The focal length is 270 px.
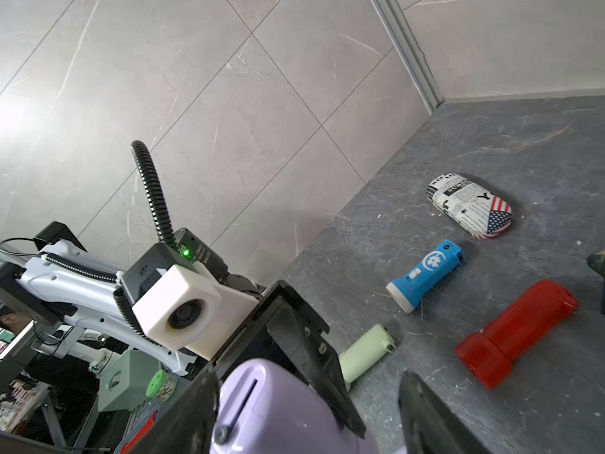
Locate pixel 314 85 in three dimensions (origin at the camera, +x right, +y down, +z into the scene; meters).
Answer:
(0.031, -0.332, 0.680)

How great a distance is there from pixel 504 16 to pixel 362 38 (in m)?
0.309

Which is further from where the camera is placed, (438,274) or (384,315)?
(384,315)

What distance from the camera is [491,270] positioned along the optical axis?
343mm

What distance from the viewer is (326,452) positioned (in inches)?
4.90

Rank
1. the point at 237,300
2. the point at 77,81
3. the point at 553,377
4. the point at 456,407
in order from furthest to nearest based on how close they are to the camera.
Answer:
the point at 77,81 → the point at 553,377 → the point at 237,300 → the point at 456,407

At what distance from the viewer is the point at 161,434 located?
0.067 metres

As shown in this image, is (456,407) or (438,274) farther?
(438,274)

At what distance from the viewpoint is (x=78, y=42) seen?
54.8 cm

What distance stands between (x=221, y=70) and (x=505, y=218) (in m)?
0.621

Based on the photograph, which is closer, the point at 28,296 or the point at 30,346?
the point at 28,296

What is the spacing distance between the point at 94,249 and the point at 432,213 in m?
0.780

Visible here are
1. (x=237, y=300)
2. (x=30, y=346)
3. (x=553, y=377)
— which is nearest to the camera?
(x=237, y=300)

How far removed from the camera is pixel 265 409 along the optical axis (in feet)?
0.345

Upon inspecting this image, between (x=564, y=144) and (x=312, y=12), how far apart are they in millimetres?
562

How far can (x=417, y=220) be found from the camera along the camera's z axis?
0.496 metres

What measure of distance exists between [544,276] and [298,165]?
565mm

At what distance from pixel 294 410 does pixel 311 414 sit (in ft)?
0.045

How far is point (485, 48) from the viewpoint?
0.527 meters

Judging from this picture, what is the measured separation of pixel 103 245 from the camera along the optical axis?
68.1 centimetres

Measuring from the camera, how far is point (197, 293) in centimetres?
13.8

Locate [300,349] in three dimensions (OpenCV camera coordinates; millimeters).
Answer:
(-1, 70, 164)

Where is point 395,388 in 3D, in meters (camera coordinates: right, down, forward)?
(0.122, 0.197, 0.344)
